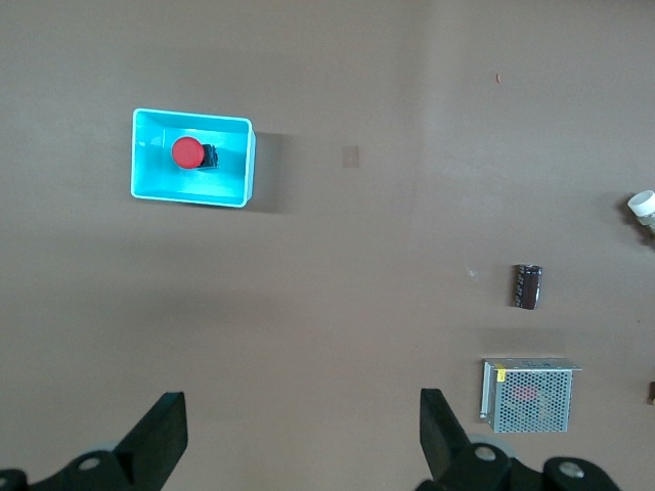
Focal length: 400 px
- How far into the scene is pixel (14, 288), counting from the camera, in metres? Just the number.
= 0.580
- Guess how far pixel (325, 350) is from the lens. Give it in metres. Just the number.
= 0.599
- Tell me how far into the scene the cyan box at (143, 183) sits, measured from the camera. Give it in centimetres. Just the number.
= 51.9
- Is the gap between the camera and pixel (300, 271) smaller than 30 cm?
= nope
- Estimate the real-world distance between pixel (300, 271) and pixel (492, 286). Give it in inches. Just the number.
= 11.3
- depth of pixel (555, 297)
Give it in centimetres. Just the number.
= 59.1
